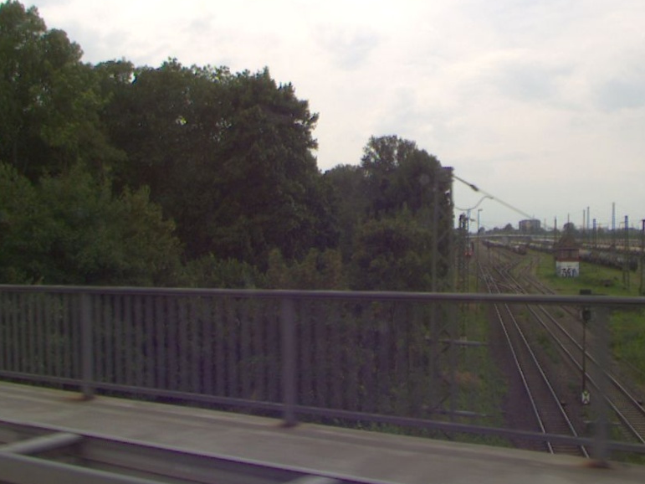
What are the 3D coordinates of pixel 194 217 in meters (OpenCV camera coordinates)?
(-8.65, -1.60, 56.21)

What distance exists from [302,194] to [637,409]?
2520 centimetres

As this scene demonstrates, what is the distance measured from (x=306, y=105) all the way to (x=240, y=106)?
540 cm

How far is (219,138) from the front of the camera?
2633 inches

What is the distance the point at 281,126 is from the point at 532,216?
43.5 meters

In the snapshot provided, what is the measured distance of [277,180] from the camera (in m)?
56.6

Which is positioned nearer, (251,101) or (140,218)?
(140,218)

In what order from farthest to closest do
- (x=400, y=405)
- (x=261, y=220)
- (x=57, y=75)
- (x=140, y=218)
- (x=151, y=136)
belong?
(x=151, y=136)
(x=261, y=220)
(x=57, y=75)
(x=140, y=218)
(x=400, y=405)

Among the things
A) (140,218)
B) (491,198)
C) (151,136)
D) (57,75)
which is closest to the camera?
(491,198)

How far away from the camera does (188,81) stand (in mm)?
60490

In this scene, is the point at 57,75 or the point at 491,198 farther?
the point at 57,75

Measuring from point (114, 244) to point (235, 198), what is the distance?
70.4 ft

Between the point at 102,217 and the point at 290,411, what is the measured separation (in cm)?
1742

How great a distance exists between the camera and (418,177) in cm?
7085

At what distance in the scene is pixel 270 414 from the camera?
80.7 ft

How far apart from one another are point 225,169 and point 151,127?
21.3 feet

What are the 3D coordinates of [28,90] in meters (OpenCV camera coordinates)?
(-18.30, -9.04, 52.15)

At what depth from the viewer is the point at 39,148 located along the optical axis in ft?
181

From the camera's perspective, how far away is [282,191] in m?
55.0

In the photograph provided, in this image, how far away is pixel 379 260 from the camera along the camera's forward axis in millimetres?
39588

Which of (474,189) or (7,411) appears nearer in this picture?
(7,411)

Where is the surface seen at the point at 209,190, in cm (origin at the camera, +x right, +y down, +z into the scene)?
(-763, -335, 5636)

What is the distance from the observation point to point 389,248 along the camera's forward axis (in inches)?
1624
